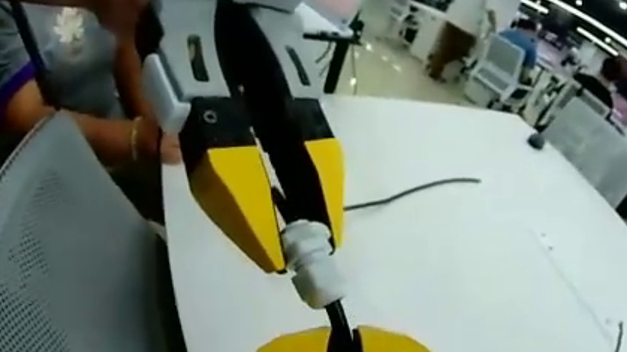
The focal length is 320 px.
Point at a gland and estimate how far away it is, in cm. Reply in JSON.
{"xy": [310, 262], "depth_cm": 11.2}
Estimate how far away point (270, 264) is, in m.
0.111
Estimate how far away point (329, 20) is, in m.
0.612
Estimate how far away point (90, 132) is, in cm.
36.5
